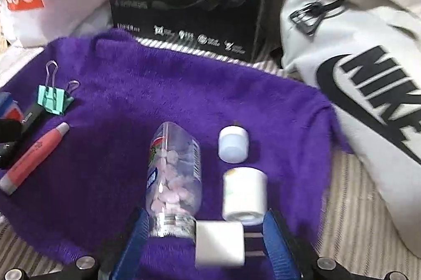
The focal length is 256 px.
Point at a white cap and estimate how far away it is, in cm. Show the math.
Location: (234, 143)
Endpoints: (218, 144), (249, 144)
Apparent size = 249 - 218 = 31 px
Actual size: about 2.4 cm
Depth = focal length * actual size / apparent size = 256 * 2.4 / 31 = 19.8 cm
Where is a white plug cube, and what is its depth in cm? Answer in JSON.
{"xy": [220, 244], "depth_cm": 14.2}
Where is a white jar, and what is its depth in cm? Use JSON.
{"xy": [244, 193], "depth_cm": 16.1}
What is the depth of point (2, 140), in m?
0.15
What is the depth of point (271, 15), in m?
0.27
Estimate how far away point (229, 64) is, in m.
0.24
